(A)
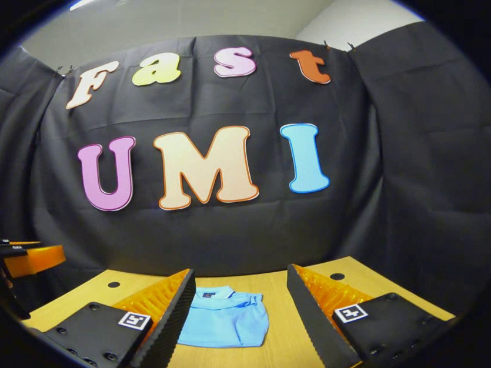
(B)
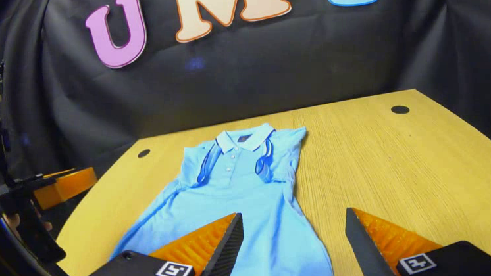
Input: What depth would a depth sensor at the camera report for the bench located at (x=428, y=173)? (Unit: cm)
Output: Looks like 25.7 cm.
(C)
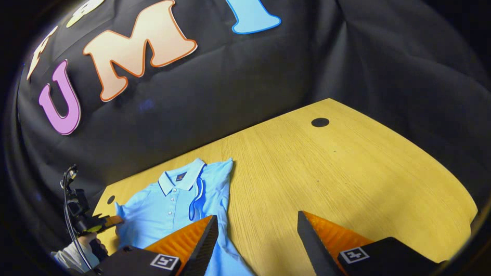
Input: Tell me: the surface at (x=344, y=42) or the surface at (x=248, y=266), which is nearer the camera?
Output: The surface at (x=248, y=266), by the look of it.
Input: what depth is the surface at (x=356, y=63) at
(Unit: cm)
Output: 54.8 cm, roughly.
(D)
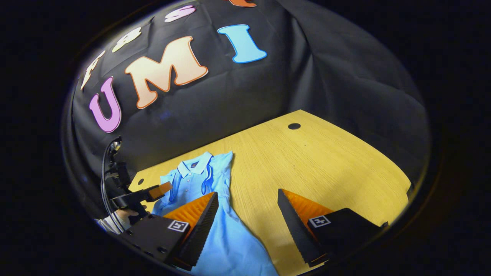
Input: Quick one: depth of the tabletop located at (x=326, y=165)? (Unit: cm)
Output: Estimated at 27.5 cm.
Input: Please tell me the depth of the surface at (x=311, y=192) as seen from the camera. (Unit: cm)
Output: 22.7 cm.
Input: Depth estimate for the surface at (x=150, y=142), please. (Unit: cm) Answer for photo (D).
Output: I'd say 48.3 cm.
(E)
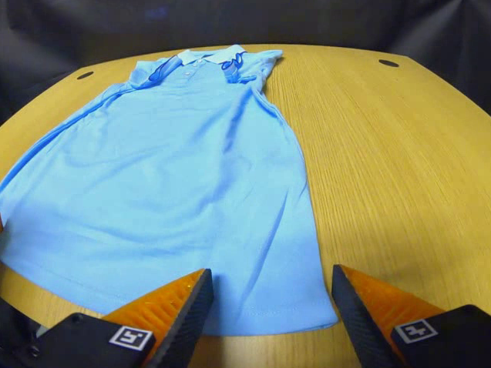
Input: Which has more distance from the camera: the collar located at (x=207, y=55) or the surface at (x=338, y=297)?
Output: The collar located at (x=207, y=55) sits farther back.
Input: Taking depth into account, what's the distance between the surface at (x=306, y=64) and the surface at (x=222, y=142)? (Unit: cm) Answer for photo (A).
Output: Around 72.6 cm, point to point.
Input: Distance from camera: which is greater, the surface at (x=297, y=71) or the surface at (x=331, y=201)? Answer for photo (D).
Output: The surface at (x=297, y=71) is further away.
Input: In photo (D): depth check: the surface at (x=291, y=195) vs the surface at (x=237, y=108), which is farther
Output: The surface at (x=237, y=108) is further away.
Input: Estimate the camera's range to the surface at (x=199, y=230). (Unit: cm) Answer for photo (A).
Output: Its depth is about 64.0 cm.
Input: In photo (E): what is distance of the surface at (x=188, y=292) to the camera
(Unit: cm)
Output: It's 11.9 cm away.
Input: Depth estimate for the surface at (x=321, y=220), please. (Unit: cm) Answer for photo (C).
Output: Approximately 11.0 cm.
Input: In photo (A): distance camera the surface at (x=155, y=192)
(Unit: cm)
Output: 61.7 cm, roughly.
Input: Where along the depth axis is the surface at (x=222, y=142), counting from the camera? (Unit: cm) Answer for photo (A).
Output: Looks like 66.9 cm.
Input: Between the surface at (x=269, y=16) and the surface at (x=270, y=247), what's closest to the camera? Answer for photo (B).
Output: Closer: the surface at (x=270, y=247)
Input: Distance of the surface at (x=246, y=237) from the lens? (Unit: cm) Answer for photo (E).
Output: It's roughly 17.6 cm from the lens.
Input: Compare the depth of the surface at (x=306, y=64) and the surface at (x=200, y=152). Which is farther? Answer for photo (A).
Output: The surface at (x=306, y=64), I'd say.
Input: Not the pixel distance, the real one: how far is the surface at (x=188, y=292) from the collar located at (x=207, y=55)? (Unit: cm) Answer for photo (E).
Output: It comes to 58.2 cm.
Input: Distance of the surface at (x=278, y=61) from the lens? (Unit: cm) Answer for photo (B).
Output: It's about 58.8 cm away.
